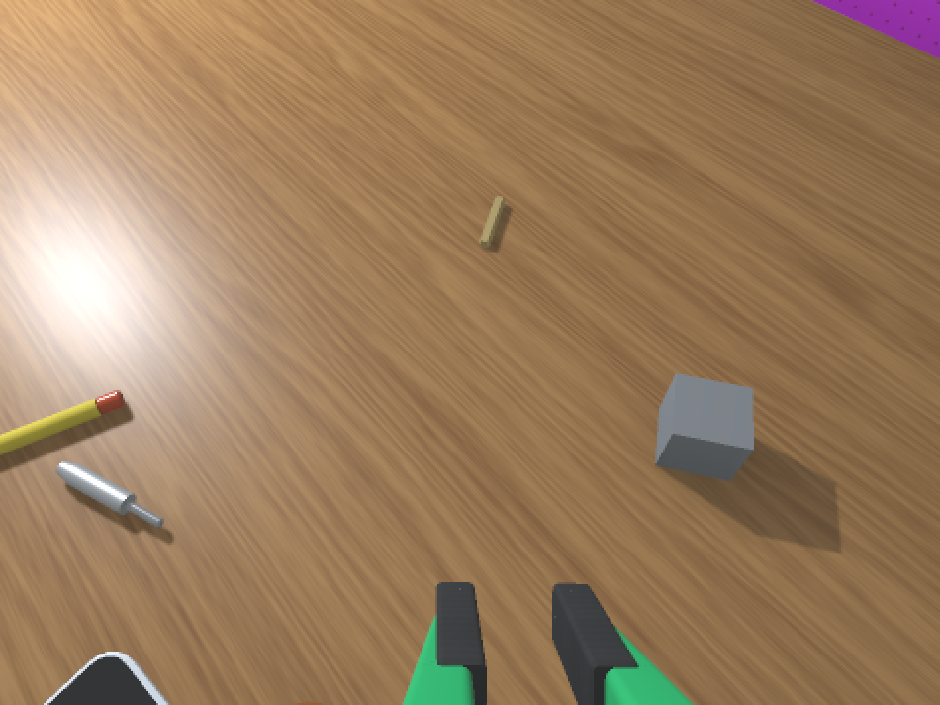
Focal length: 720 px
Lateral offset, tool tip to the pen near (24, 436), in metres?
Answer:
Estimate: 0.198m left.
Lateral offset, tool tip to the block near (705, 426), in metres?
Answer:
Estimate: 0.092m right.
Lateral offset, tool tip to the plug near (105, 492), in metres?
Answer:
Estimate: 0.154m left.
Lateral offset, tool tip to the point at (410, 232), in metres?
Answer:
Estimate: 0.030m left.
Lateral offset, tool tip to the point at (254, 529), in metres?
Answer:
Estimate: 0.092m left.
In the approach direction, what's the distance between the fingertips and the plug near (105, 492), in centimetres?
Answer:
Around 15.0cm forward.
